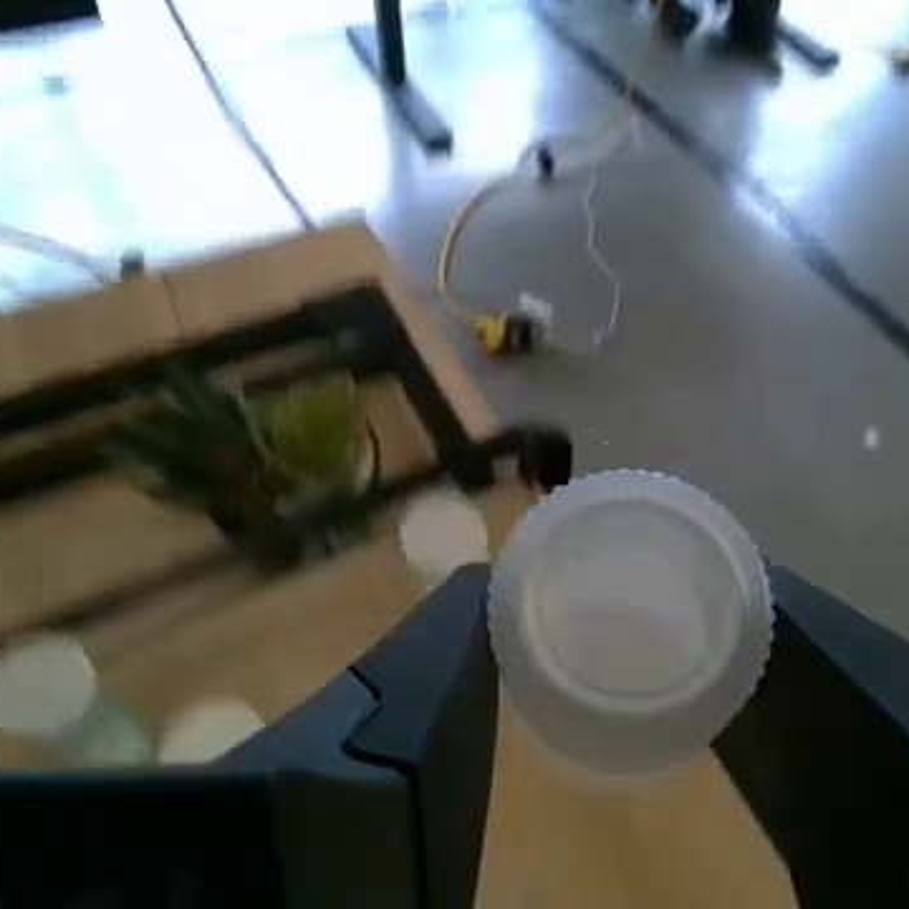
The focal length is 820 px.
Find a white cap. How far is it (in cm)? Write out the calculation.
Pixel: (632, 614)
Edge pixels: (543, 503), (716, 734)
Size in pixels = sqrt((716 - 543)^2 + (734 - 503)^2) = 289 px
Physical size ≈ 3.1 cm
Depth = focal length * physical size / size in pixels = 820 * 3.1 / 289 = 8.8 cm
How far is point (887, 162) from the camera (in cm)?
229.4
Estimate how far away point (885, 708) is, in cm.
6.6
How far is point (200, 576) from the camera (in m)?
0.45
